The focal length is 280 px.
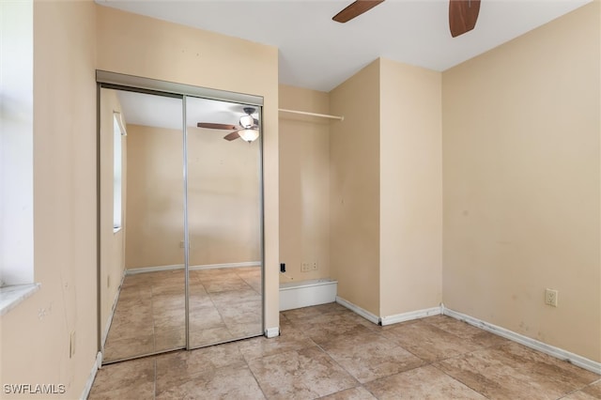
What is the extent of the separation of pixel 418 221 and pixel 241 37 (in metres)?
2.48

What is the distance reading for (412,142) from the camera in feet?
9.91

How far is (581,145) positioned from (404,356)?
6.85 feet

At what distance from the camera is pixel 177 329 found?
2422mm

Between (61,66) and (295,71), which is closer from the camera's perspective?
(61,66)

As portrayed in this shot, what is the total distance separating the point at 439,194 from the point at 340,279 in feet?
4.96

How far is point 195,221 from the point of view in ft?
8.09

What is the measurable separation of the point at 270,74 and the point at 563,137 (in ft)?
8.04

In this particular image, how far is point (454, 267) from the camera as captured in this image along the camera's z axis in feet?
9.93

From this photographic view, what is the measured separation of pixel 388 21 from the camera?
7.50 ft

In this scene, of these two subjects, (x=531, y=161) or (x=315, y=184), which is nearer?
(x=531, y=161)

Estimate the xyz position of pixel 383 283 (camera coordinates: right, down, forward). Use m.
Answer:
(0.83, 0.83, 2.86)

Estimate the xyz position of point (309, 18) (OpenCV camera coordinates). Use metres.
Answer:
(0.07, -1.43, 2.25)

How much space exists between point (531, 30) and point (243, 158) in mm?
2684

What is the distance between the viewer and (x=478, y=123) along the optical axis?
2803mm

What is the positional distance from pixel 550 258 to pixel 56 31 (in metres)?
3.51

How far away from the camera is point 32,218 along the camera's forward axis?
1088 mm

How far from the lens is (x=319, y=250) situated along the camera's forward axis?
3686 millimetres

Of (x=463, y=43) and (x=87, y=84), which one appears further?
(x=463, y=43)

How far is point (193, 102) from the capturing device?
2408 mm

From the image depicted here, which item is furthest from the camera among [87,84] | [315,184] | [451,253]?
[315,184]

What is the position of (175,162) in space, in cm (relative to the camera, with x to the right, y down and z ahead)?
(-128, -38, 292)

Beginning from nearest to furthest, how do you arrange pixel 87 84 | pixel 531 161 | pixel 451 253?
1. pixel 87 84
2. pixel 531 161
3. pixel 451 253
